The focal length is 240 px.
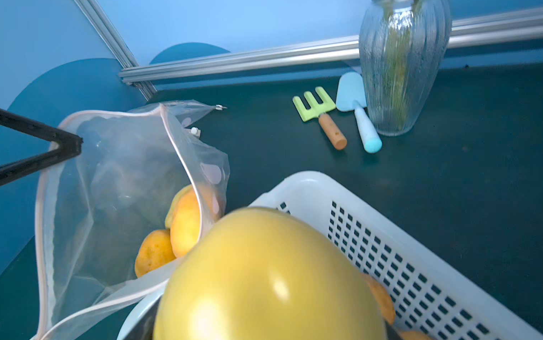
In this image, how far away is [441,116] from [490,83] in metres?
0.10

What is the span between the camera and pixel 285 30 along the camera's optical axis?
530 millimetres

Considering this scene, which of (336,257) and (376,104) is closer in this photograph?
(336,257)

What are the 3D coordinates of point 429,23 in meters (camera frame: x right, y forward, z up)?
(0.177, 0.288, 0.154)

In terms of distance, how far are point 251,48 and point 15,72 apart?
533 millimetres

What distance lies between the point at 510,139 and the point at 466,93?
108 millimetres

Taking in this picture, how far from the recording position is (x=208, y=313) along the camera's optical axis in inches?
2.40

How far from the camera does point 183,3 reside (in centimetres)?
55.0

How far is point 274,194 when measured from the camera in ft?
0.92

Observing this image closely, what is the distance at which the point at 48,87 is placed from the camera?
0.56 m

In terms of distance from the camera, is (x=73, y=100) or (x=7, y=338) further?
(x=73, y=100)

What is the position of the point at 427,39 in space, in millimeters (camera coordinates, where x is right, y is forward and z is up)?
(177, 293, 139)

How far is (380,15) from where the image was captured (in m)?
0.31

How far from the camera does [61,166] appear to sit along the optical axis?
0.642 feet

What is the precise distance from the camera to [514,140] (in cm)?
36.2

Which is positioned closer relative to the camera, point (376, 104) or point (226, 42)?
point (376, 104)

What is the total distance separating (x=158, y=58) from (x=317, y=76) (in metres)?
0.46

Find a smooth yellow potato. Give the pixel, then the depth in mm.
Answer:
(268, 307), 62 mm

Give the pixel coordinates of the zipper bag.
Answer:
(121, 195)
